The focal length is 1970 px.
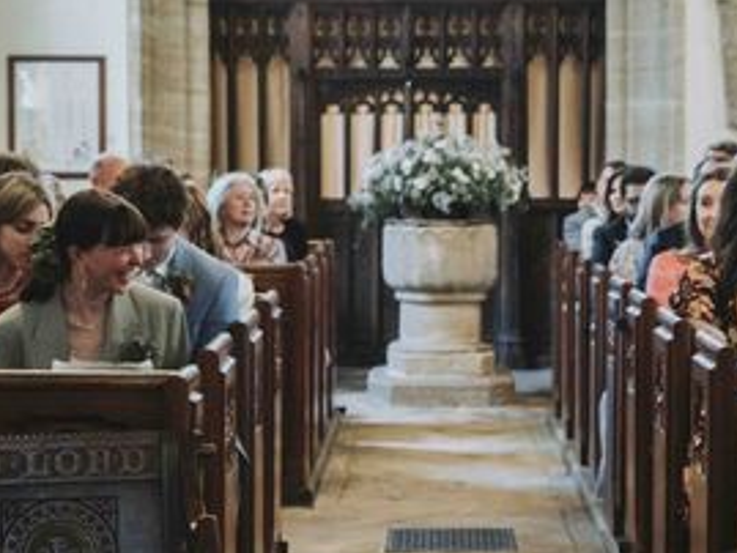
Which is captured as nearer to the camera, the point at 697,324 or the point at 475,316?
the point at 697,324

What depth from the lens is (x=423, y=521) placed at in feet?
23.8

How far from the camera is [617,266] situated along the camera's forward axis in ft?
25.0

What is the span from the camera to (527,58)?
12373 mm

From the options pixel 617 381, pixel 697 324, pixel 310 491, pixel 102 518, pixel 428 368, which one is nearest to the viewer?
pixel 102 518

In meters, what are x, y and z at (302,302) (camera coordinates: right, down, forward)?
(-0.25, 0.10, 7.60)

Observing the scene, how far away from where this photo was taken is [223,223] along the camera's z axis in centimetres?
746

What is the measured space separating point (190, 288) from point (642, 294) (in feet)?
4.35

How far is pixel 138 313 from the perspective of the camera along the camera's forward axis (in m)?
4.40

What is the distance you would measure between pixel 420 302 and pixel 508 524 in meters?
3.49

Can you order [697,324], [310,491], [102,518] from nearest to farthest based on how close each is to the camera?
[102,518], [697,324], [310,491]

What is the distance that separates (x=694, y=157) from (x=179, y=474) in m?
8.40

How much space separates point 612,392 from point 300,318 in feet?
4.68

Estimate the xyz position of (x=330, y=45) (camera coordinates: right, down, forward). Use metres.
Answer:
(-0.24, -1.47, 12.42)

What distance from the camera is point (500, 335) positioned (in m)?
12.3

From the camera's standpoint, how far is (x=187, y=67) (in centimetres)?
1200

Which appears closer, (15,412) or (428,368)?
(15,412)

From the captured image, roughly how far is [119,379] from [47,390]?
0.44ft

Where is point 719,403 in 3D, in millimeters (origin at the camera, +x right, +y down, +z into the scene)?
(735, 267, 4142)

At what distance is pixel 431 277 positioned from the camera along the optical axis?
10.4 meters

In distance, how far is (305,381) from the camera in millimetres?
7855

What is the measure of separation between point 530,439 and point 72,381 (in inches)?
222
